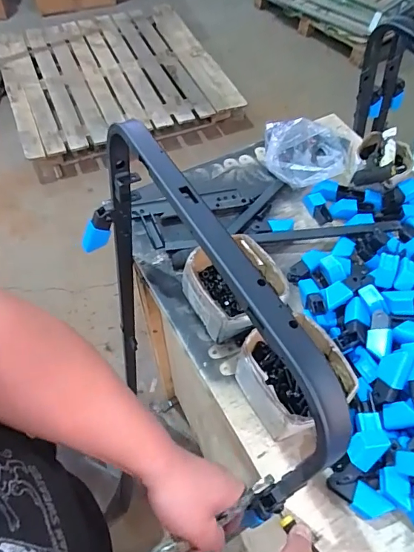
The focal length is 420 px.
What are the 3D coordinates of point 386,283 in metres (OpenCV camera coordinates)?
(0.305, 0.013, 0.719)

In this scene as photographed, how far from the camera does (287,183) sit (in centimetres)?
90.9

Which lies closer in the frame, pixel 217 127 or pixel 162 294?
pixel 162 294

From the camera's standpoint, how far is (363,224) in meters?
0.824

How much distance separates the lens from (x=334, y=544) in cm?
55.8

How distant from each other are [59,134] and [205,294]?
5.432 feet

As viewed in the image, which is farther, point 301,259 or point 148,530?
point 148,530

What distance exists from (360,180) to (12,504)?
773 mm

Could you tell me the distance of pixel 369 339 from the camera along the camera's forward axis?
26.15 inches

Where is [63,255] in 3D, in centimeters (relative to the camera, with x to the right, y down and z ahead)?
(-61.9, -8.8, 182.8)

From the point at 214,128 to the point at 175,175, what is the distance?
2095mm

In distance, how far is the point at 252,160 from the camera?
99.0 centimetres

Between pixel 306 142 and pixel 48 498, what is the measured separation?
2.791 ft

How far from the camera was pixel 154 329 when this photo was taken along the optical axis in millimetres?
988

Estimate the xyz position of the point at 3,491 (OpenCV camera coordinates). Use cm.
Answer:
(-14.2, 15.0, 29.6)

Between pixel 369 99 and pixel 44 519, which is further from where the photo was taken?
pixel 369 99

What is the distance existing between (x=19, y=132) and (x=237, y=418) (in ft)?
6.413

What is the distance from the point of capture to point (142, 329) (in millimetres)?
1636

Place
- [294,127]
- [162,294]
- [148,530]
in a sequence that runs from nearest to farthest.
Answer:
[162,294] < [294,127] < [148,530]

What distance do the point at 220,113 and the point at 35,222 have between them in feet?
3.659

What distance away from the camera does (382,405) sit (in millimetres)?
622

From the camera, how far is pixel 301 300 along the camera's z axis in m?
0.769

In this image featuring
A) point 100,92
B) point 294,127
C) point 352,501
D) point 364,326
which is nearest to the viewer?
point 352,501
